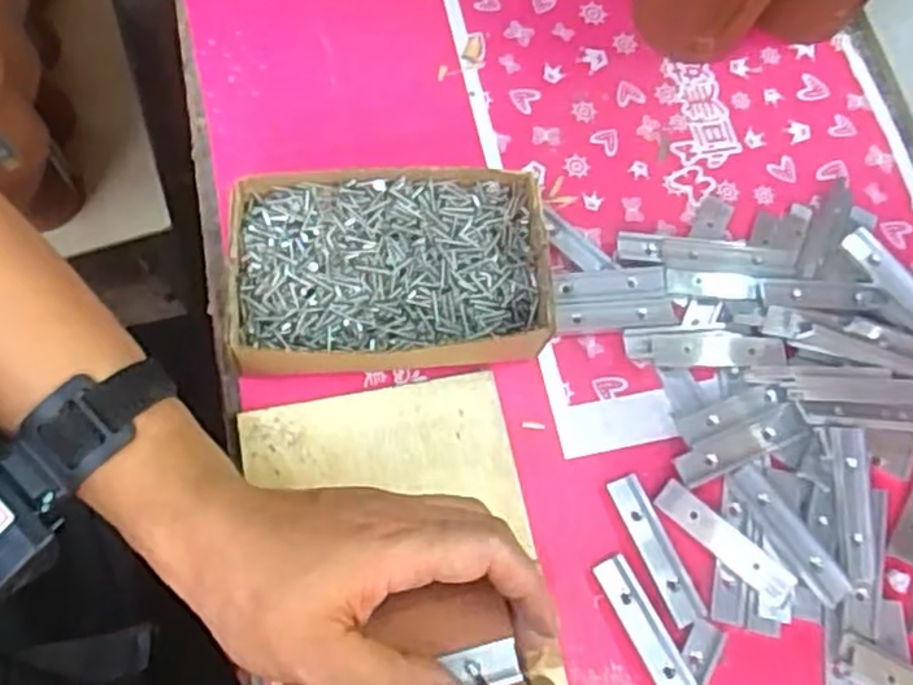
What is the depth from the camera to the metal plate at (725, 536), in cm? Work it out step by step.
Edges: (661, 489), (791, 600)
Real size across the line of sight ≈ 9.3 cm
Apparent size = √((791 - 661)² + (600 - 489)²) = 171 px
Focal length ≈ 810 px
Distance from the camera = focal length × real size / apparent size = 810 × 9.3 / 171 = 44.1 cm
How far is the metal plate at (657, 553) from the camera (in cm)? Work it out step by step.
Edges: (618, 479), (695, 624)
Real size across the line of sight ≈ 9.0 cm
Apparent size = √((695 - 618)² + (624 - 479)²) = 164 px
Distance from the camera = focal length × real size / apparent size = 810 × 9.0 / 164 = 44.5 cm
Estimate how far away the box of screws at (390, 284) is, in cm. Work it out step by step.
Edges: (228, 272), (550, 262)
Real size across the line of sight ≈ 18.5 cm
Apparent size = √((550 - 228)² + (272 - 262)²) = 322 px
Distance from the camera = focal length × real size / apparent size = 810 × 18.5 / 322 = 46.5 cm
